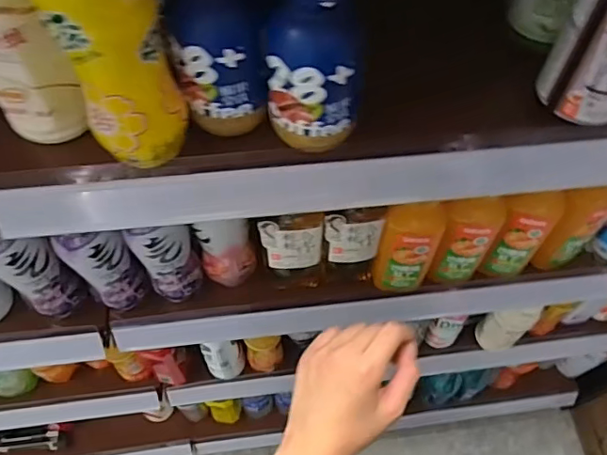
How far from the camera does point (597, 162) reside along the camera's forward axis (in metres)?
1.037

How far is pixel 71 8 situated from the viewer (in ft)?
0.933

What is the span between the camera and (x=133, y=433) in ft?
3.922

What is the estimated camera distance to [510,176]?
1.165 m

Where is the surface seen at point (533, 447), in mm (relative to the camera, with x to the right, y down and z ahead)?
(611, 584, 1357)

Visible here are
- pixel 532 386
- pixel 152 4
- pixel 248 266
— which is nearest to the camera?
pixel 152 4

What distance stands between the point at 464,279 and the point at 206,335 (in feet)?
1.285

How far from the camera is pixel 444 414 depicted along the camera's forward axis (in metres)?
1.400

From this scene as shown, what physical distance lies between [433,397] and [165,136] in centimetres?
102.8

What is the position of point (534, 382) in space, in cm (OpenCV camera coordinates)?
(59.8, 40.2, 133.0)

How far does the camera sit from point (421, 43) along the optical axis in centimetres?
57.0

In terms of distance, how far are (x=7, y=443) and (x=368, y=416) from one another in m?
1.159

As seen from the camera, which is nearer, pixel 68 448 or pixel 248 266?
pixel 248 266

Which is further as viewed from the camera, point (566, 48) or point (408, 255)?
point (408, 255)

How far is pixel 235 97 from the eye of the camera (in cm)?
37.3

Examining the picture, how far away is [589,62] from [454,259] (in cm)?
30.8

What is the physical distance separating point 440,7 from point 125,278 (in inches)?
17.94

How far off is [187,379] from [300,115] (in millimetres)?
679

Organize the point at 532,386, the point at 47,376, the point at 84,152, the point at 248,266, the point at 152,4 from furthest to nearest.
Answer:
the point at 532,386 > the point at 47,376 > the point at 248,266 > the point at 84,152 > the point at 152,4

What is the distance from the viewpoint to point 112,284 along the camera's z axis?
1.986ft

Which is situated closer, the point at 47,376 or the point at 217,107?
the point at 217,107

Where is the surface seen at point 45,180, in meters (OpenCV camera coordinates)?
(-0.206, -0.037, 0.426)

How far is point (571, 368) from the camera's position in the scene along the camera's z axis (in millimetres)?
1278
